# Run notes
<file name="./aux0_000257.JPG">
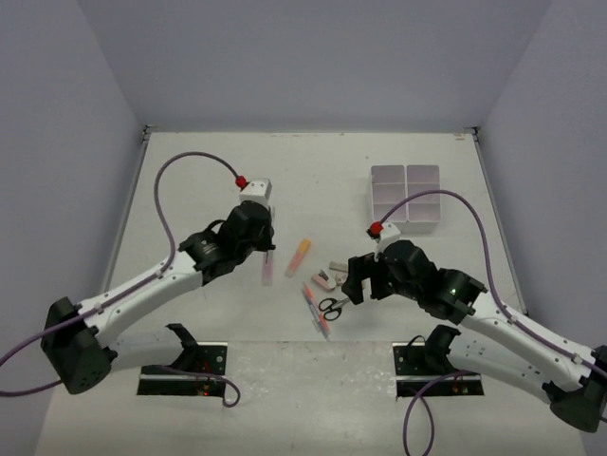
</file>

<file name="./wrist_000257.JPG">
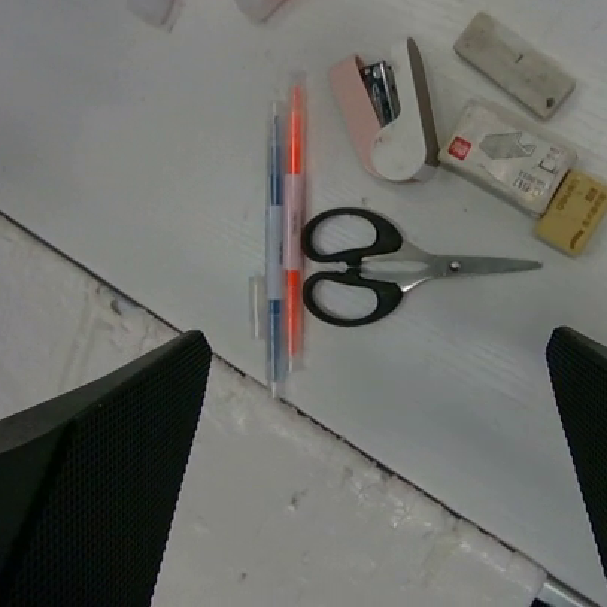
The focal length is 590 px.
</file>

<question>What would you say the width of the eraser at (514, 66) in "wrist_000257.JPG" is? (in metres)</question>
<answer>0.023 meters</answer>
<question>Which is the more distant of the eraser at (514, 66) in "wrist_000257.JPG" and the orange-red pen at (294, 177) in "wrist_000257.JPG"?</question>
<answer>The orange-red pen</answer>
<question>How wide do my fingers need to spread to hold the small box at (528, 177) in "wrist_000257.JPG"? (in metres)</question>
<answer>0.034 meters</answer>
